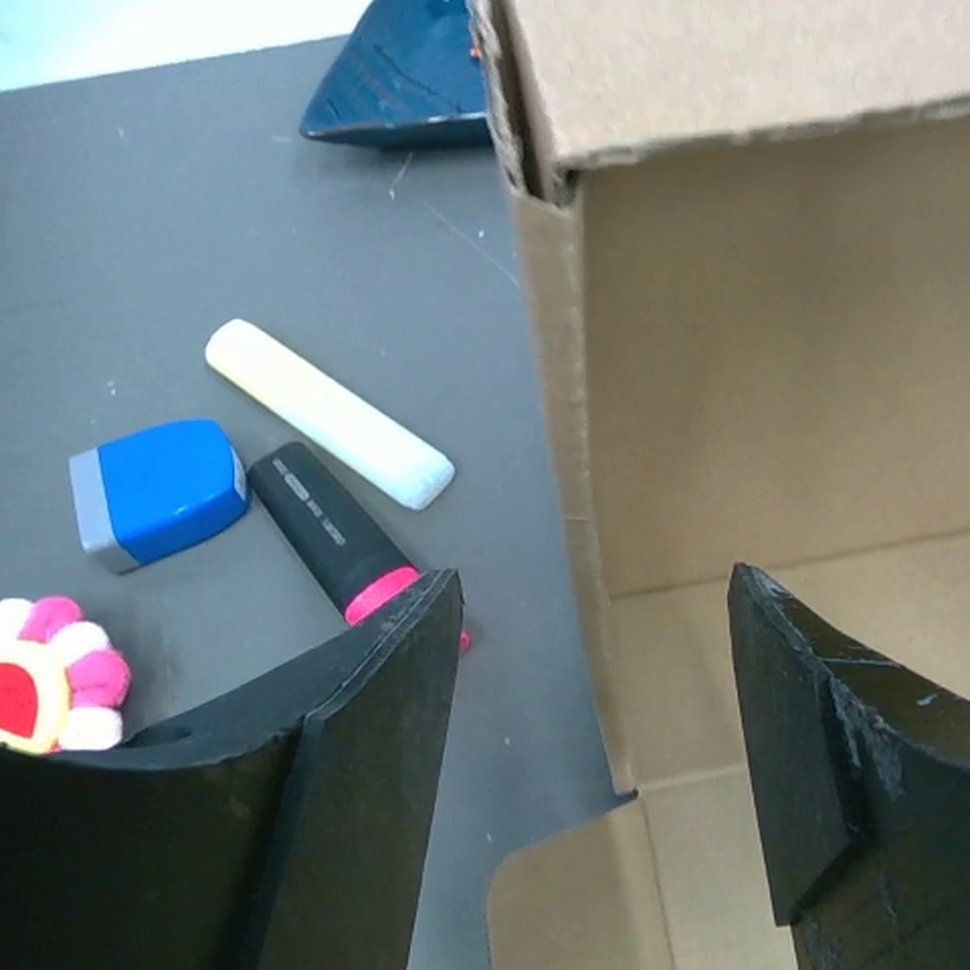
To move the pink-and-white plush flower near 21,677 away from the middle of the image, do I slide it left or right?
left
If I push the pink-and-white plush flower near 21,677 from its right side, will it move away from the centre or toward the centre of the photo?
away from the centre
